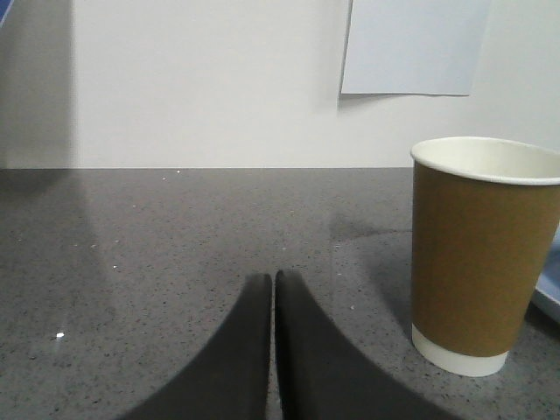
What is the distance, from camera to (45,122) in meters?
0.625

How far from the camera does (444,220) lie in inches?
9.34

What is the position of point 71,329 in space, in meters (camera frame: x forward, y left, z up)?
(0.297, 0.135, -0.093)

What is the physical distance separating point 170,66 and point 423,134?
391mm

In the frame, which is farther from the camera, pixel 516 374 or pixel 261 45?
pixel 261 45

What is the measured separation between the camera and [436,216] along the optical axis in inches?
9.46

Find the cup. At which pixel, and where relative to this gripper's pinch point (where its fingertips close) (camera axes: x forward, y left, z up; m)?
[479, 254], offset (0.110, -0.111, -0.003)

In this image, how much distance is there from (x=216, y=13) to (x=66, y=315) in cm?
44.3

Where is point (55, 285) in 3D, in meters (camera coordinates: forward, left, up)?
(0.348, 0.171, -0.075)

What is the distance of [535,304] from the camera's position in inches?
12.05

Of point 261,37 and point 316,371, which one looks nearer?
point 316,371

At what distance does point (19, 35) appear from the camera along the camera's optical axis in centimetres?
58.1

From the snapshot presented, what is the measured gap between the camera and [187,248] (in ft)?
1.350

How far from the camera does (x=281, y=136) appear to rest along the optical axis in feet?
2.160

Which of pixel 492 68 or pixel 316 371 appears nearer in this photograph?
pixel 316 371

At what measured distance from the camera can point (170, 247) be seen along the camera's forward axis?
0.413m

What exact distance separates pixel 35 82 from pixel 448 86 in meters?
0.590

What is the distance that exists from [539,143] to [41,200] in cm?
72.2
